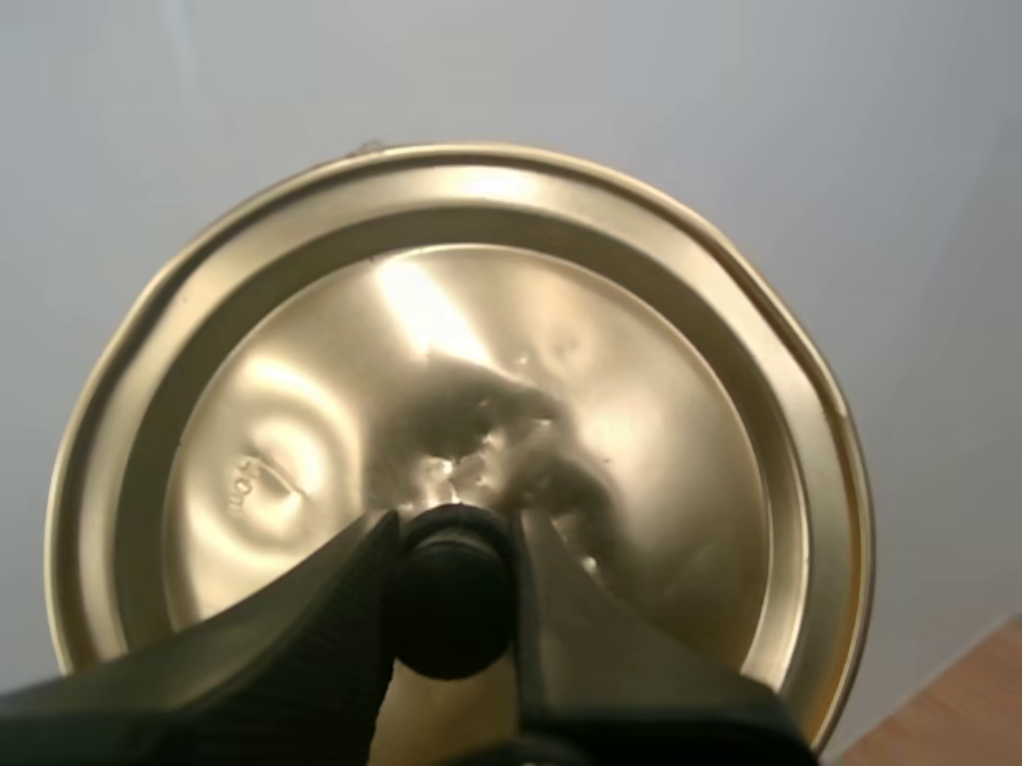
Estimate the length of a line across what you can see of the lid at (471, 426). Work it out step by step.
Real size ≈ 16.4 cm
Edge pixels: (87, 387), (863, 466)
Size in the image = √((863 - 87)² + (466 - 387)²) = 780 px
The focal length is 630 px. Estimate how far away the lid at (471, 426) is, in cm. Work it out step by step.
Depth = focal length · real size / size in the image = 630 · 16.4 / 780 = 13.2 cm
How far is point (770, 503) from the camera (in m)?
0.14
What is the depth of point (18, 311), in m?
0.38
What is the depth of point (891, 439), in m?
0.47
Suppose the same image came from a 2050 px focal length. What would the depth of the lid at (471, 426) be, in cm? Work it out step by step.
Depth = focal length · real size / size in the image = 2050 · 16.4 / 780 = 43.1 cm
